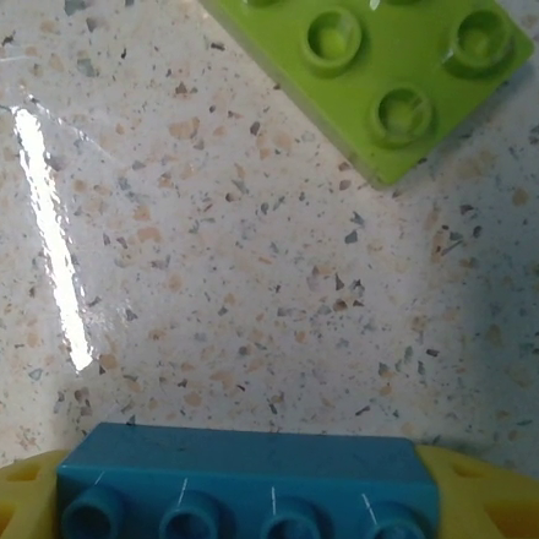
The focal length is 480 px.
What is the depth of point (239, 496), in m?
0.078
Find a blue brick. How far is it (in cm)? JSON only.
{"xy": [165, 507], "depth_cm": 7.9}
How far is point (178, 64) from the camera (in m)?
0.089
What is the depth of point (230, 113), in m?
0.089
